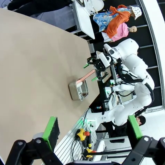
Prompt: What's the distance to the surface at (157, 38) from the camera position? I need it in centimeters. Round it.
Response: 379 cm

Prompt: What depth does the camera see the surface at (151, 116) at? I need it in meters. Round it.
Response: 4.15 m

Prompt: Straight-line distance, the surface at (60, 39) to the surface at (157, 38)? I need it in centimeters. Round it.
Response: 442 cm

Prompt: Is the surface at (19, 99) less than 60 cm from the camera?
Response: yes

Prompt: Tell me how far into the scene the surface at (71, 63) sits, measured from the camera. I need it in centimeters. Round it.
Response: 83 cm

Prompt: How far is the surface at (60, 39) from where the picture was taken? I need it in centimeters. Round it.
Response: 73 cm

